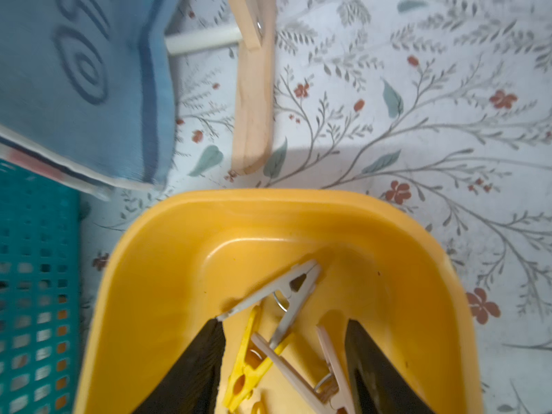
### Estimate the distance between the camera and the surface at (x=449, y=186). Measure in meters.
0.149 metres

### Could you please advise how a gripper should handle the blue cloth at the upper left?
Pinch a free edge of the cloth gently and lift it slowly so that it doesn't snag on the rods.

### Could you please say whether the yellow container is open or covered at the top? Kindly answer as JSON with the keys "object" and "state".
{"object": "yellow container", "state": "open"}

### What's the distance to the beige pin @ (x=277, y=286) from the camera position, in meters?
0.149 metres

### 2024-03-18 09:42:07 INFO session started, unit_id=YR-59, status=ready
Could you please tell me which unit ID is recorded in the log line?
The unit ID recorded in the log line is YR-59.

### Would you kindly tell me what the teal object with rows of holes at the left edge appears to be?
It appears to be a perforated plastic basket.

